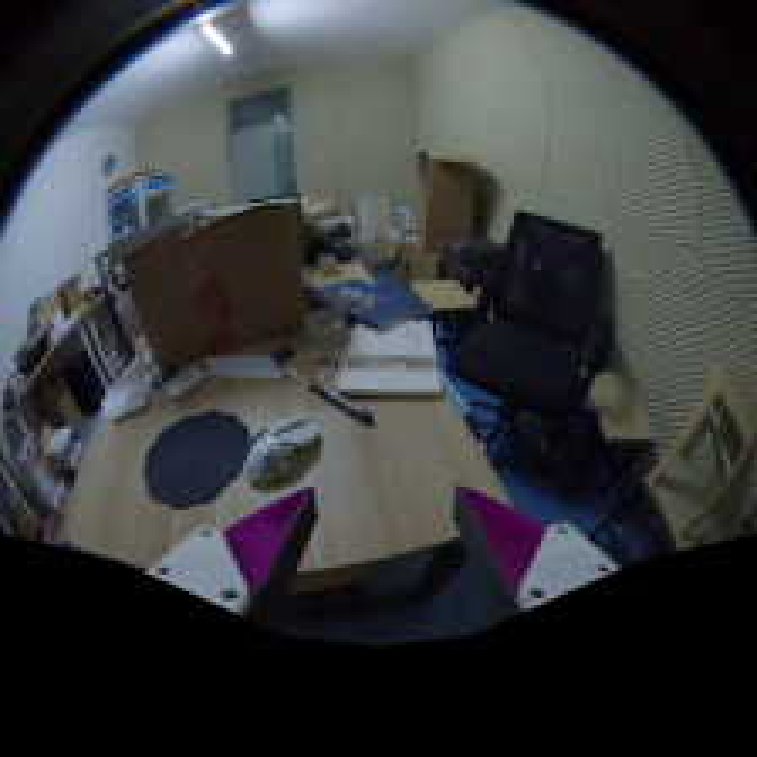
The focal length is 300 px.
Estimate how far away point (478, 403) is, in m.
1.448
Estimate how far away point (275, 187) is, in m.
3.071
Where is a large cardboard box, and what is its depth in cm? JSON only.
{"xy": [211, 278], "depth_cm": 53.4}
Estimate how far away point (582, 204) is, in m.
1.010
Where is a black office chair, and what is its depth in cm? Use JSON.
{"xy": [535, 322], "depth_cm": 121.3}
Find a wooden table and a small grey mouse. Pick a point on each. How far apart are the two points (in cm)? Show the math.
Wooden table: at (373, 457), depth ≈ 40.1 cm
Small grey mouse: at (288, 444), depth ≈ 38.1 cm
Offset across the image ≈ 11.6 cm
Depth offset = 40.1 − 38.1 = 2.0 cm
Distance = √(offset across the image² + depth offset²) = √(11.6² + 2.0²) = 11.8 cm
